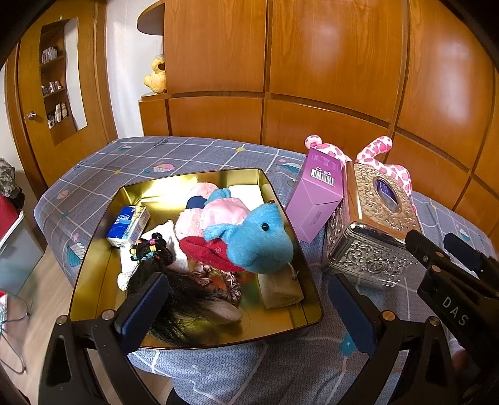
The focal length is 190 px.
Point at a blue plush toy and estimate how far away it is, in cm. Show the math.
Position in the image: (259, 245)
Opposite edges: (241, 223), (261, 273)
Size in the image = sqrt((261 - 241)^2 + (273 - 223)^2) = 54 px
Actual size: about 5.2 cm
Depth = focal length * actual size / size in the image = 190 * 5.2 / 54 = 18.3 cm
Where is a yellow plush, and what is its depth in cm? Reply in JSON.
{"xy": [155, 80], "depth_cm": 56.8}
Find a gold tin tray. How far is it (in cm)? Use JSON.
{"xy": [96, 293], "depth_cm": 18.8}
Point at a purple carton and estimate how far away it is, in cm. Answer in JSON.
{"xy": [317, 193], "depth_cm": 22.4}
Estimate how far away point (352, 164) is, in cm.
25.9
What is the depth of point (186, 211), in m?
0.261
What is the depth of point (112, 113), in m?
1.316
